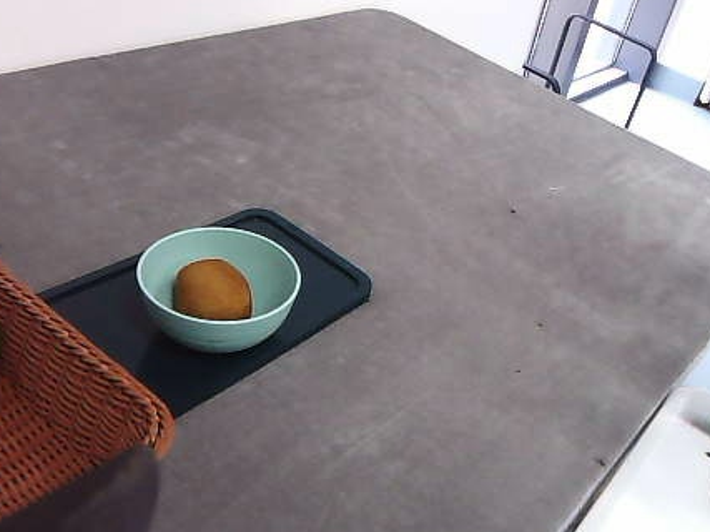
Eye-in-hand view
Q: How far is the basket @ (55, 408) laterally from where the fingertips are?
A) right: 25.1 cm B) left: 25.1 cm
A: B
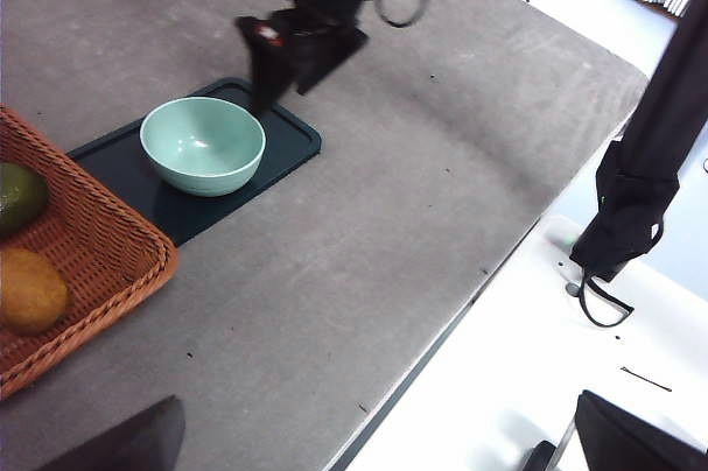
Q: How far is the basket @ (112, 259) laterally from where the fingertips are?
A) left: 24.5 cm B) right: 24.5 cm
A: A
